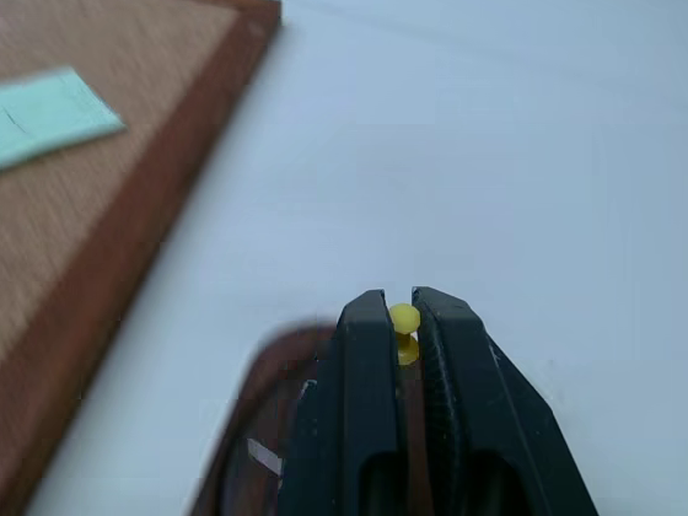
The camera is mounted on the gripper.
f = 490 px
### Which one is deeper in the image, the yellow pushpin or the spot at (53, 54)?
The spot at (53, 54), by depth.

